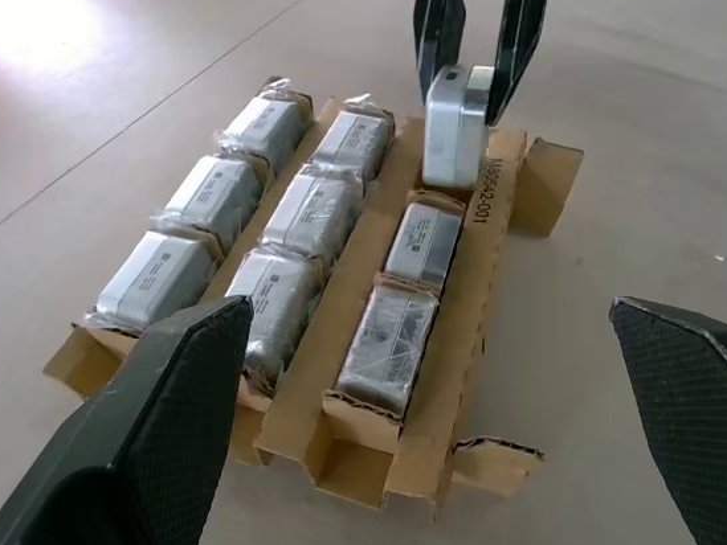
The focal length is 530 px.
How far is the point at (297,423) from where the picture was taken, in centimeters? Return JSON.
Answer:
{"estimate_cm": 16.1}
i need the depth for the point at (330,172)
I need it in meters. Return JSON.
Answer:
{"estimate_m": 0.212}
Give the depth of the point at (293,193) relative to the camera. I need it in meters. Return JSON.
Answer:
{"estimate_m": 0.206}
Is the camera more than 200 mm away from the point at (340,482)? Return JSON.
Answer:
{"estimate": false}
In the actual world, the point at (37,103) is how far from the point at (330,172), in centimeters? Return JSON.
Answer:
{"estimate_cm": 20.9}
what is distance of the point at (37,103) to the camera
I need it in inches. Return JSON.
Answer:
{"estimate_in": 12.1}
